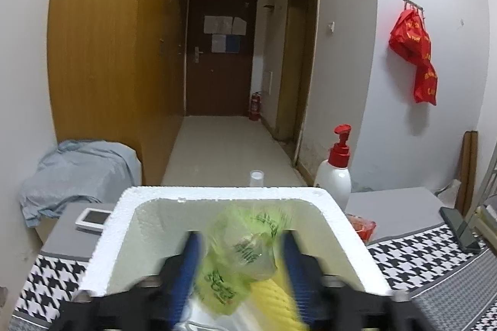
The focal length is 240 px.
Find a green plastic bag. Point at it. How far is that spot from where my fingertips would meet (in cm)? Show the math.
Where the fingertips would meet: at (239, 237), depth ≈ 13.1 cm
Green plastic bag: at (241, 238), depth ≈ 9.4 cm
Ahead = object depth − fingertip depth = 9.4 − 13.1 = -3.7 cm
Right of the fingertips ≈ 0.1 cm
Down from the fingertips ≈ -0.9 cm
Straight-line distance = √(ahead² + right² + down²) = √((-3.7)² + 0.1² + (-0.9)²) = 3.8 cm
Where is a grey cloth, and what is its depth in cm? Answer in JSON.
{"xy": [80, 171], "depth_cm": 95.6}
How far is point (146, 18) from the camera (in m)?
1.06
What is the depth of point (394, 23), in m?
0.93
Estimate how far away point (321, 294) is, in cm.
7.1
